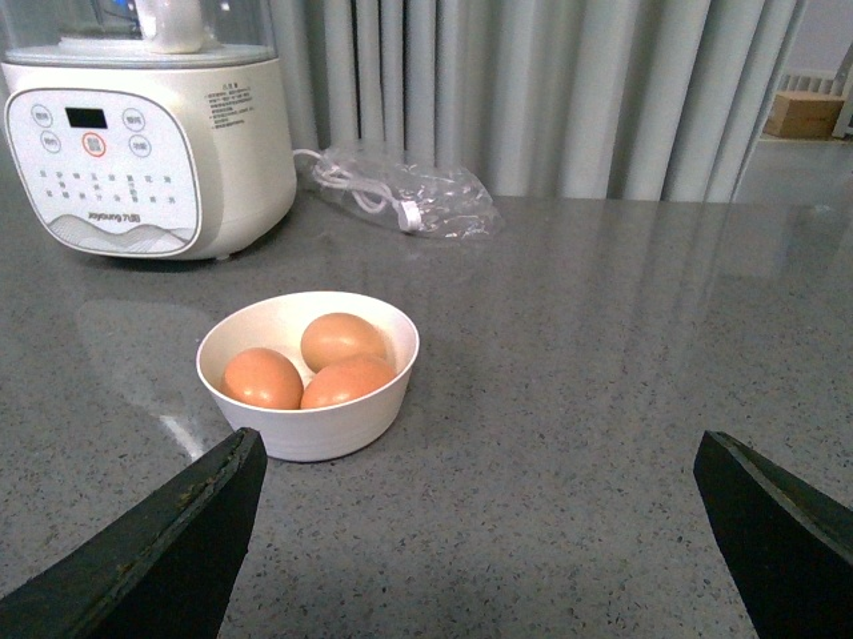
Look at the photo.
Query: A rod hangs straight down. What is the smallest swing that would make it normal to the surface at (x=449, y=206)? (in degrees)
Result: 44 deg
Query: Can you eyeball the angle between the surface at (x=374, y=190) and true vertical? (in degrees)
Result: 32 deg
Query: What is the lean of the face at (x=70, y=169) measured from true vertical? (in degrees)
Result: 1 deg
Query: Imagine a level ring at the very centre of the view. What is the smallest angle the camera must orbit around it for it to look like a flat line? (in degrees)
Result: 30 deg
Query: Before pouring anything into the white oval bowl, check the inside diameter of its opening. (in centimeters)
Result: 11.3cm
